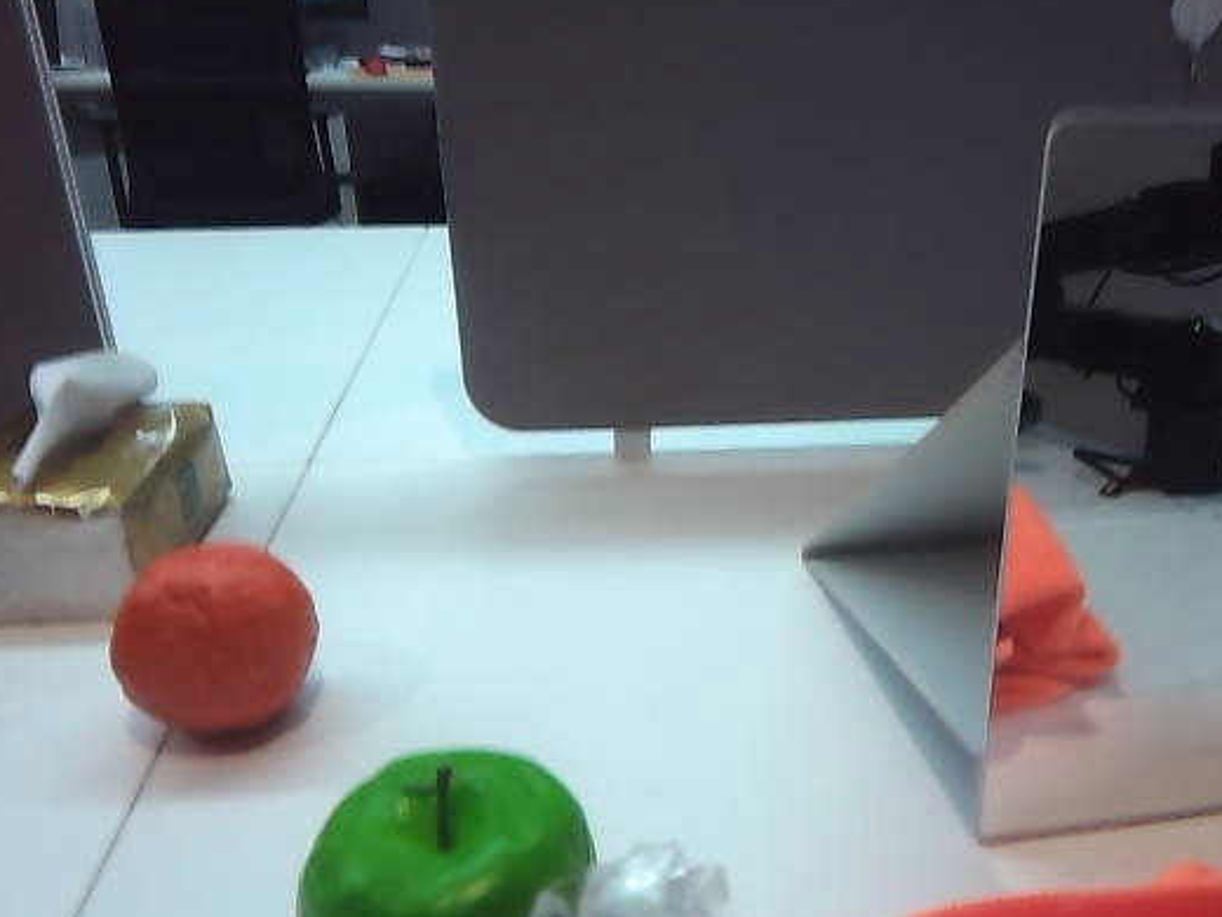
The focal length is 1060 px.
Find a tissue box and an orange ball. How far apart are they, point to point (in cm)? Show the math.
Tissue box: pixel (55, 551), depth ≈ 48.1 cm
Orange ball: pixel (217, 621), depth ≈ 38.9 cm
Difference in the image plane ≈ 11.5 cm
Depth difference = 48.1 - 38.9 = 9.2 cm
Straight-line distance = sqrt(difference in the image plane^2 + depth difference^2) = sqrt(11.5^2 + 9.2^2) = 14.7 cm
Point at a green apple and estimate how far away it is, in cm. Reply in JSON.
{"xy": [431, 864], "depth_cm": 27.3}
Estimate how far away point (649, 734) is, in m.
0.428
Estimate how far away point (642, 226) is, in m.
0.606
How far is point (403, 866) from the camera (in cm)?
27.2
